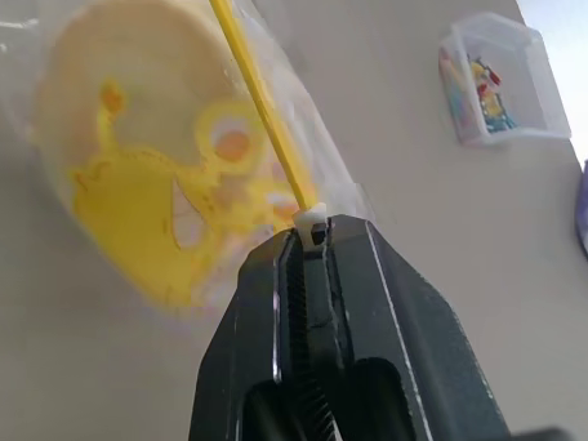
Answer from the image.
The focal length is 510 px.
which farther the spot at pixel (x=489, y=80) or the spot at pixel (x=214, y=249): spot at pixel (x=489, y=80)
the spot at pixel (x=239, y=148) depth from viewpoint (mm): 135
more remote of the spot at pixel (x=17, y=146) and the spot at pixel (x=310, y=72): spot at pixel (x=310, y=72)
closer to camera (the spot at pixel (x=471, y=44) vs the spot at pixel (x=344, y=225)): spot at pixel (x=344, y=225)
